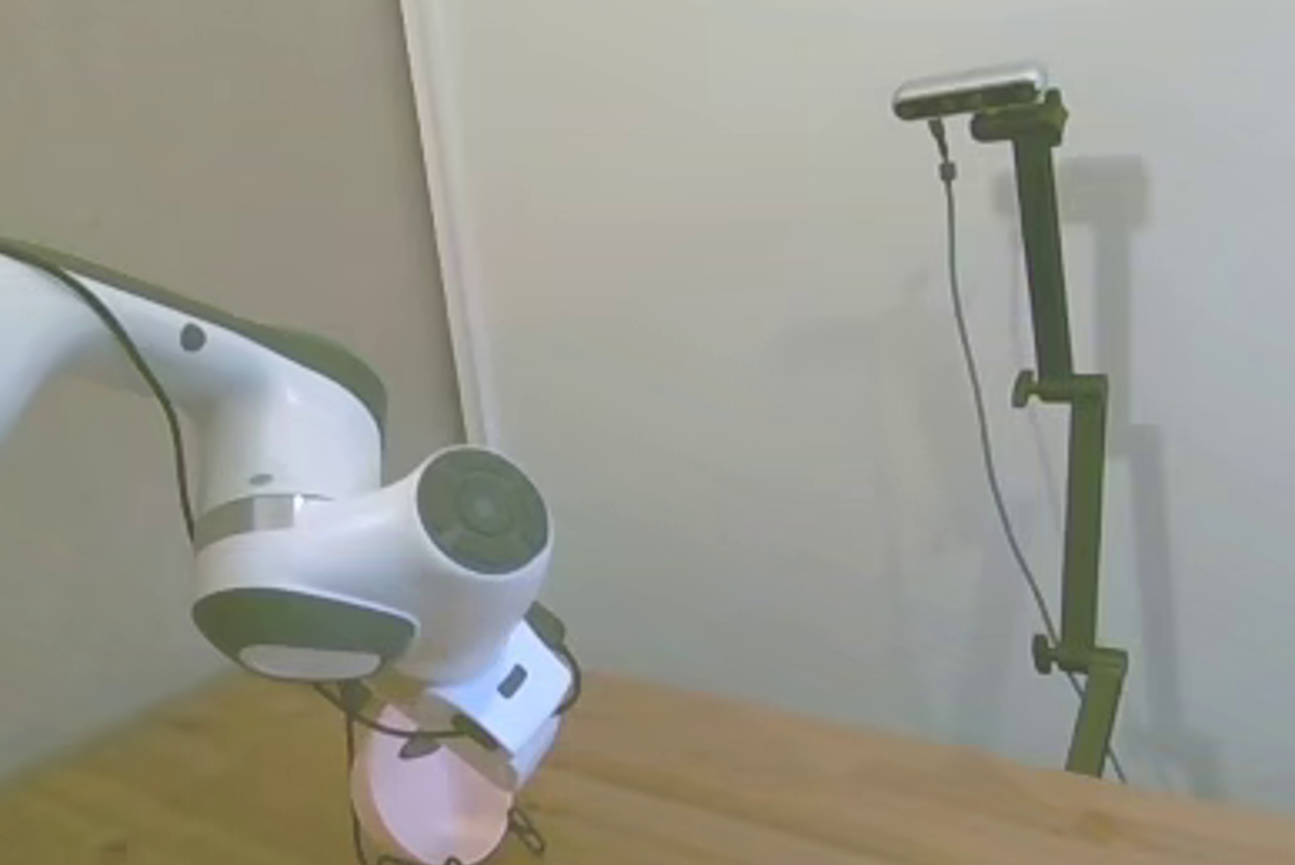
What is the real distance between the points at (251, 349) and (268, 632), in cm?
14.5
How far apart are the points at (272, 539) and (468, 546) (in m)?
0.096
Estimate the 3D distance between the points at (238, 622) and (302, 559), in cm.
4.3
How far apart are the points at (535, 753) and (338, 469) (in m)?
0.224
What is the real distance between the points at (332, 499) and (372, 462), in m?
0.041
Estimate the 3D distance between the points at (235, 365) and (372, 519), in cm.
10.9
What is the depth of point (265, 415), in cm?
66.4
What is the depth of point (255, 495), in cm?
64.3
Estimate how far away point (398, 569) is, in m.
0.624
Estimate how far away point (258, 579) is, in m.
0.622
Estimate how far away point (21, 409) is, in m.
0.534
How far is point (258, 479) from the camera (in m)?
0.647
